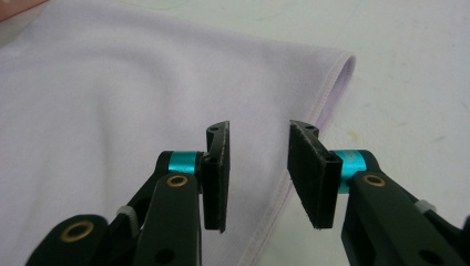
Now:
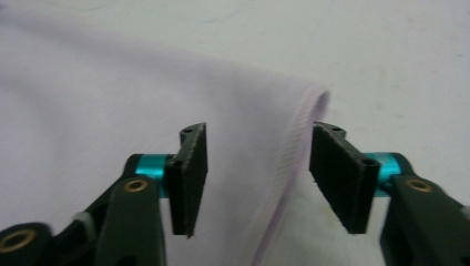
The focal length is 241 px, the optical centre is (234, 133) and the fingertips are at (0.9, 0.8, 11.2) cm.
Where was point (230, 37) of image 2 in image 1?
[276, 29]
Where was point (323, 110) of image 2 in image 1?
[350, 74]
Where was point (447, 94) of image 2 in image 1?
[441, 70]
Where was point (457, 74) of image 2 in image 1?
[450, 58]
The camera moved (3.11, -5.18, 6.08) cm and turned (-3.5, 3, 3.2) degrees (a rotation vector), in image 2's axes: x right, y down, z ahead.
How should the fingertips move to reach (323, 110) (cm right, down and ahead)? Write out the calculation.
In image 1: (350, 74)
Lens distortion: small
Without the rotation = (350, 74) rotated by (3.5, -3, -3.2) degrees = (333, 54)
Parallax in y = 54 - 110 = -56 px
Pixels from centre = 54 - 133 = -79 px
Depth = (focal length * move down - pixels from centre * move ahead) / parallax = (241 * (-5.18) - (-79) * 6.08) / (-56) = (-1248.38 - (-480.32)) / (-56) = -768.06 / (-56) = 13.7 cm
Right of the camera = (x - centre x) * depth / focal length = (323 - 234) * 13.7 / 241 = 5.1 cm
Down from the camera = (y - centre y) * depth / focal length = (110 - 133) * 13.7 / 241 = -1.3 cm
Offset = (right, down, depth) - fingertips = (5.1, -1.3, 13.7) - (0.9, 0.8, 11.2) = (4.2, -2.1, 2.5) cm
If I closed now, would that point be between the fingertips? no
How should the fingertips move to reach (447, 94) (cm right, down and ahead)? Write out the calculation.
In image 1: (441, 70)
Lens distortion: small
Without the rotation = (441, 70) rotated by (3.5, -3, -3.2) degrees = (420, 46)
Parallax in y = 46 - 94 = -48 px
Pixels from centre = 46 - 133 = -87 px
Depth = (focal length * move down - pixels from centre * move ahead) / parallax = (241 * (-5.18) - (-87) * 6.08) / (-48) = (-1248.38 - (-528.96)) / (-48) = -719.42 / (-48) = 15.0 cm
Right of the camera = (x - centre x) * depth / focal length = (447 - 234) * 15.0 / 241 = 13.3 cm
Down from the camera = (y - centre y) * depth / focal length = (94 - 133) * 15.0 / 241 = -2.4 cm
Offset = (right, down, depth) - fingertips = (13.3, -2.4, 15.0) - (0.9, 0.8, 11.2) = (12.4, -3.2, 3.8) cm
If I closed now, would that point be between the fingertips? no
